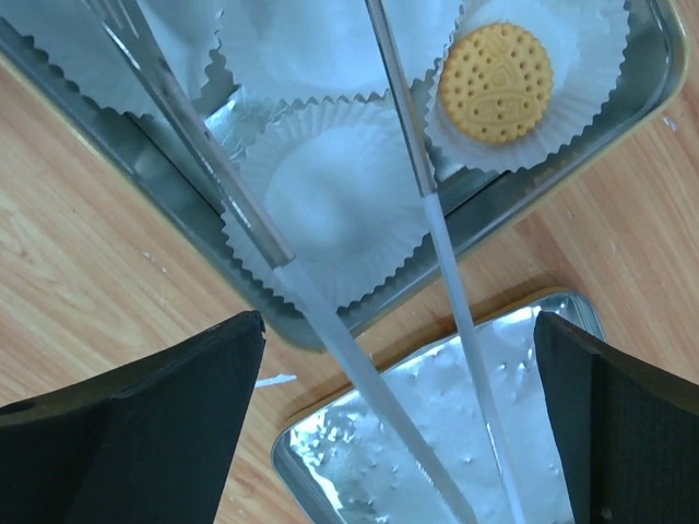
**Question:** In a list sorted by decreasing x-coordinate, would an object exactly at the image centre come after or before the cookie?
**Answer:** after

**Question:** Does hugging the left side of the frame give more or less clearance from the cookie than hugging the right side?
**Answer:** more

